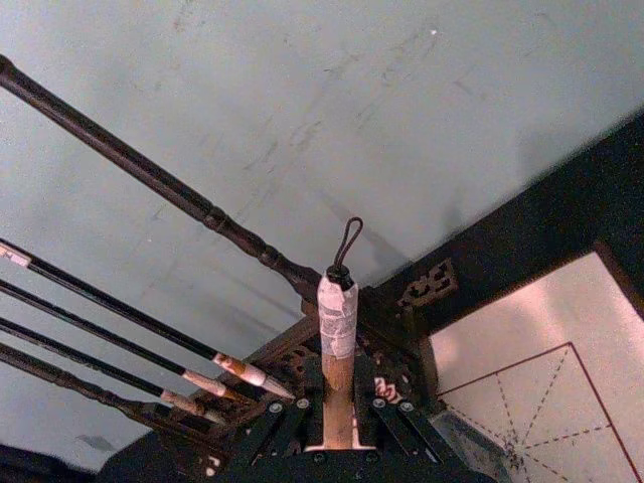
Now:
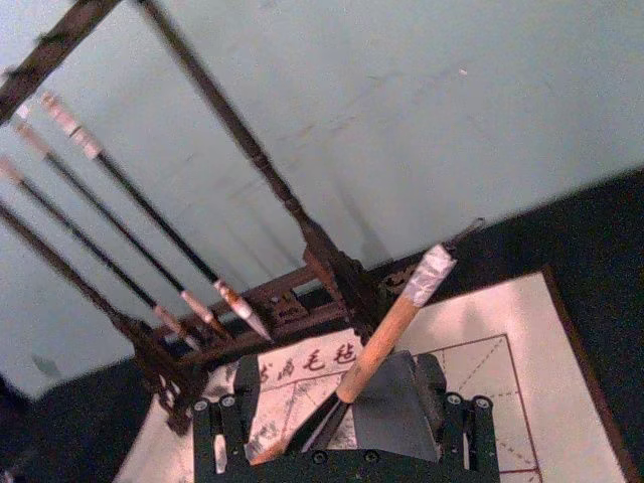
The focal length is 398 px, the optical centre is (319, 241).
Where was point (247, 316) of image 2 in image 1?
[260, 382]
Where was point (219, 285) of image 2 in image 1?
[219, 359]
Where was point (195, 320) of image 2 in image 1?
[208, 395]
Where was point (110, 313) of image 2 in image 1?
[120, 407]
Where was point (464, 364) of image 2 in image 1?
[528, 391]
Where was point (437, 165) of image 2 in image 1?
[432, 148]
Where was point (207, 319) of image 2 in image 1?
[220, 392]
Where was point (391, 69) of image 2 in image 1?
[347, 54]
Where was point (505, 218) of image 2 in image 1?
[530, 186]
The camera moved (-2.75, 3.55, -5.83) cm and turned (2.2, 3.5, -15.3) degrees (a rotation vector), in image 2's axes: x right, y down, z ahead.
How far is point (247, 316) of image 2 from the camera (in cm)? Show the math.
Match in image 1: (260, 382)
Lens distortion: small
With the camera's turn undone = (260, 382) rotated by (-2.2, -3.5, 15.3) degrees = (196, 377)
Disparity in y = 377 − 316 = 61 px
Pixels from centre = 377 − 241 = 136 px
Depth = (focal length × move down − pixels from centre × move ahead) ÷ disparity = (398 × 3.55 − 136 × (-5.83)) ÷ 61 = (1412.9 − (-792.88)) ÷ 61 = 2205.78 ÷ 61 = 36.2 cm
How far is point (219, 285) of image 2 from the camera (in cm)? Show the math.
Match in image 1: (219, 359)
Lens distortion: small
With the camera's turn undone = (219, 359) rotated by (-2.2, -3.5, 15.3) degrees = (161, 343)
Disparity in x = 161 − 219 = -58 px
Pixels from centre = 161 − 319 = -158 px
Depth = (focal length × move right − pixels from centre × move ahead) ÷ disparity = (398 × (-2.75) − (-158) × (-5.83)) ÷ (-58) = (-1094.5 − 921.14) ÷ (-58) = -2015.64 ÷ (-58) = 34.8 cm
